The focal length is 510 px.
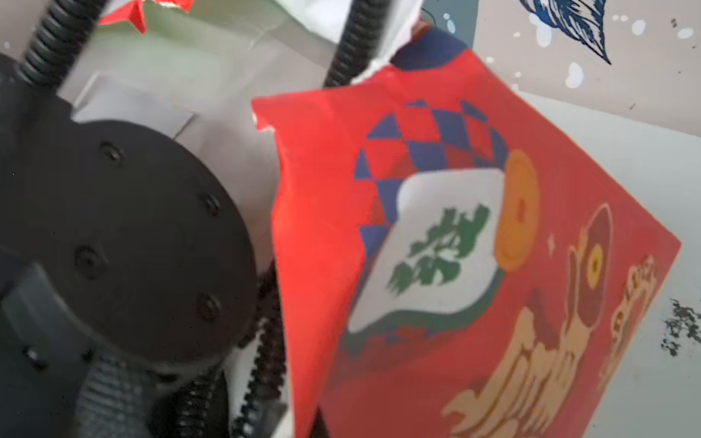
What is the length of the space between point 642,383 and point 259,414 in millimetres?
359

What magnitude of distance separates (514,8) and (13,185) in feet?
1.880

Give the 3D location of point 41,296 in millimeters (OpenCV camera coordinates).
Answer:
(-54, 12, 86)

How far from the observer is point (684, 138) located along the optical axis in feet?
1.822

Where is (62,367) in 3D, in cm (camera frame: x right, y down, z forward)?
(-5.3, 2.5, 9.2)

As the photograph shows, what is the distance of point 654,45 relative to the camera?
532 millimetres

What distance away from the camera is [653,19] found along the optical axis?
0.516 meters

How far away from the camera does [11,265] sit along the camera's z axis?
0.083 meters

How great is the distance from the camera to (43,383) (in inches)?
3.73

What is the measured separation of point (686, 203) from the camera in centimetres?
50.8

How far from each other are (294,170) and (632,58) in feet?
1.879

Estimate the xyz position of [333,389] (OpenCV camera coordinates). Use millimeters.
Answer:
(-4, 29, 102)

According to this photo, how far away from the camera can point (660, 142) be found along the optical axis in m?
0.552

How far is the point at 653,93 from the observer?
0.563m

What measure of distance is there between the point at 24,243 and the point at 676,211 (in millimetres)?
542

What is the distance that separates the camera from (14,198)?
0.283ft
